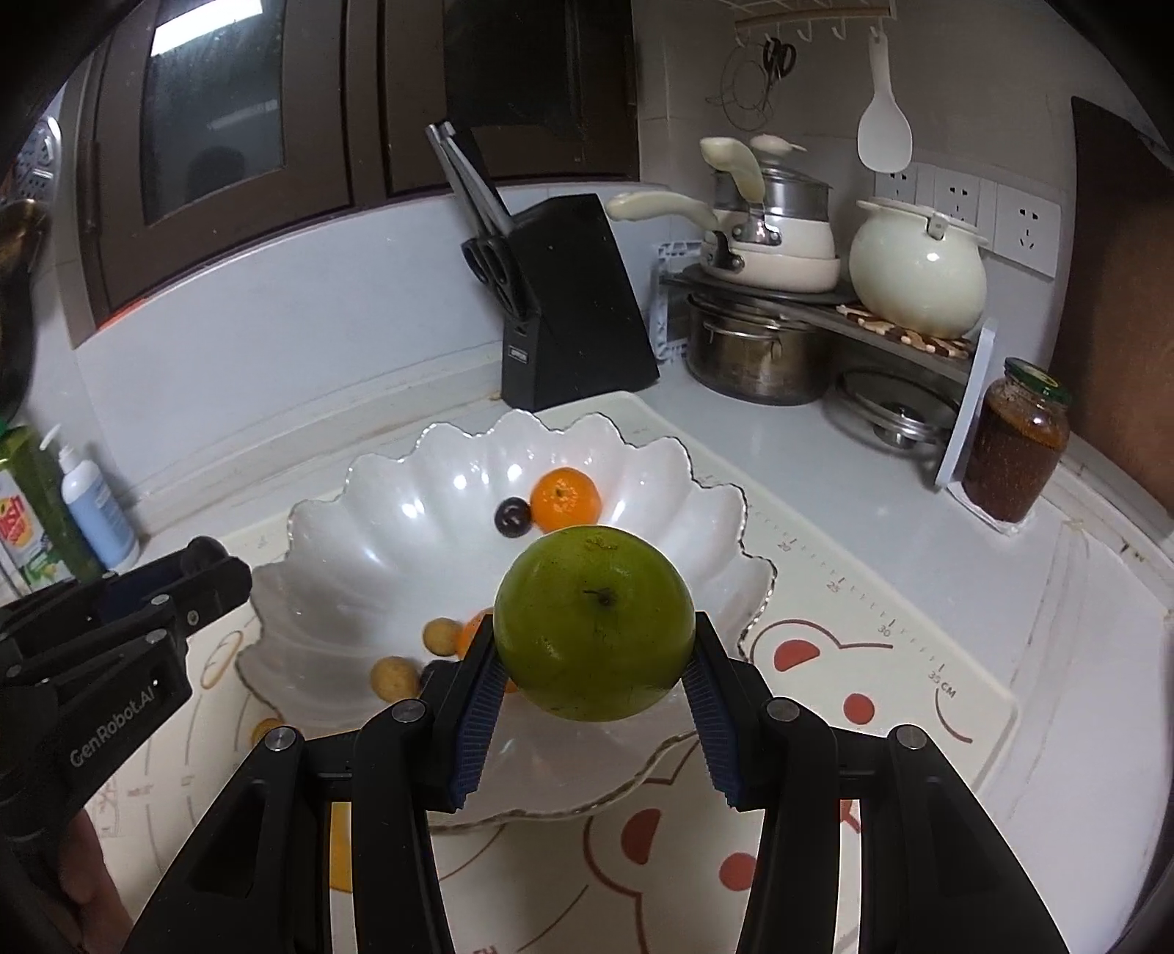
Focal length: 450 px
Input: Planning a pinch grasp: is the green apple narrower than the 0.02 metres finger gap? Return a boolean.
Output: false
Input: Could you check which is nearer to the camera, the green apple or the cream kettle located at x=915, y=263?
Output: green apple
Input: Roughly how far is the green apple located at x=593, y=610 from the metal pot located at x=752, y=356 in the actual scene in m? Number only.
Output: 0.455
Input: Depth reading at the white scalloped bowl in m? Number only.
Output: 0.307
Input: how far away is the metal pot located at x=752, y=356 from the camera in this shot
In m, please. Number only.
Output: 0.465
